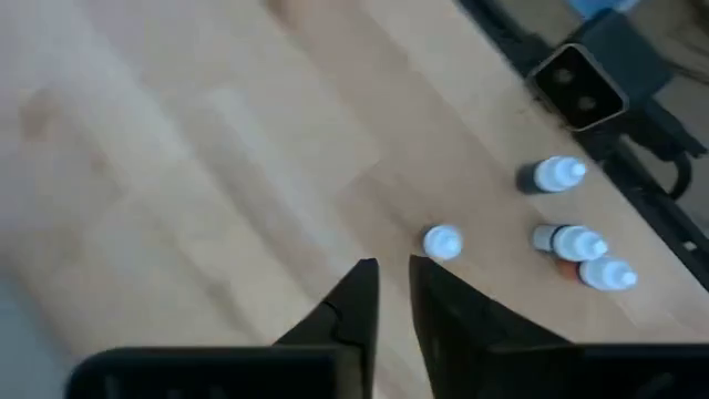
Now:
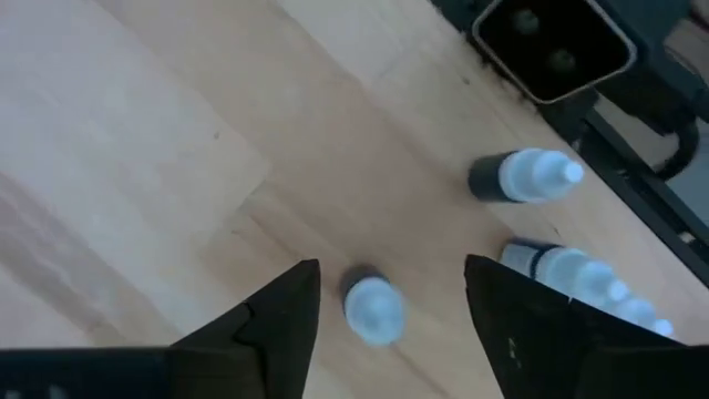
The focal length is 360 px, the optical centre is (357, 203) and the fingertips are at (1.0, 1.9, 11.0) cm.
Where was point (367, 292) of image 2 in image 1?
[440, 234]
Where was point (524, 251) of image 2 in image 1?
[549, 228]
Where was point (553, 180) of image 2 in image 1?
[566, 175]
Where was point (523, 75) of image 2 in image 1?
[562, 110]
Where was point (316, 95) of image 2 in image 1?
[420, 111]
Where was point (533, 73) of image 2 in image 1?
[568, 110]
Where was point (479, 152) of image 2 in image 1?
[527, 159]
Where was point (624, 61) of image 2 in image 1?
[620, 107]
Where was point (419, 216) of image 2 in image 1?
[478, 198]
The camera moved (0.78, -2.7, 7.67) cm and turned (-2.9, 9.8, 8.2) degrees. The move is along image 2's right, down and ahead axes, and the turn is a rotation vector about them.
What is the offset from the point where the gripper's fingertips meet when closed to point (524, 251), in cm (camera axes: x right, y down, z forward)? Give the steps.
Same point in image 1: (549, 228)
Lens distortion: small
Without the rotation = (549, 228) rotated by (2.9, -9.8, -8.2) degrees = (476, 187)
Parallax in y = 187 - 251 = -64 px
Pixels from centre = 187 - 203 = -16 px
Depth = (focal length * move down - pixels from centre * move ahead) / parallax = (360 * (-2.7) - (-16) * 7.67) / (-64) = (-972 - (-122.72)) / (-64) = -849.28 / (-64) = 13.3 cm
Right of the camera = (x - centre x) * depth / focal length = (524 - 357) * 13.3 / 360 = 6.2 cm
Down from the camera = (y - centre y) * depth / focal length = (251 - 203) * 13.3 / 360 = 1.8 cm
Offset = (right, down, depth) - fingertips = (6.2, 1.8, 13.3) - (1.0, 1.9, 11.0) = (5.2, -0.1, 2.3) cm
Is that point where the fingertips would close? no
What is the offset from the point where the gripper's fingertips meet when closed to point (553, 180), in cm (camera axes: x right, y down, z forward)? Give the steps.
Same point in image 1: (566, 175)
Lens distortion: small
Without the rotation = (566, 175) rotated by (2.9, -9.8, -8.2) degrees = (485, 136)
Parallax in x = 485 - 553 = -68 px
Pixels from centre = 485 - 357 = 128 px
Depth = (focal length * move right - pixels from centre * move ahead) / parallax = (360 * 0.78 - 128 * 7.67) / (-68) = (280.8 - 981.76) / (-68) = -700.96 / (-68) = 10.3 cm
Right of the camera = (x - centre x) * depth / focal length = (553 - 357) * 10.3 / 360 = 5.6 cm
Down from the camera = (y - centre y) * depth / focal length = (180 - 203) * 10.3 / 360 = -0.7 cm
Offset = (right, down, depth) - fingertips = (5.6, -0.7, 10.3) - (1.0, 1.9, 11.0) = (4.6, -2.6, -0.7) cm
Is that point where the fingertips would close? no
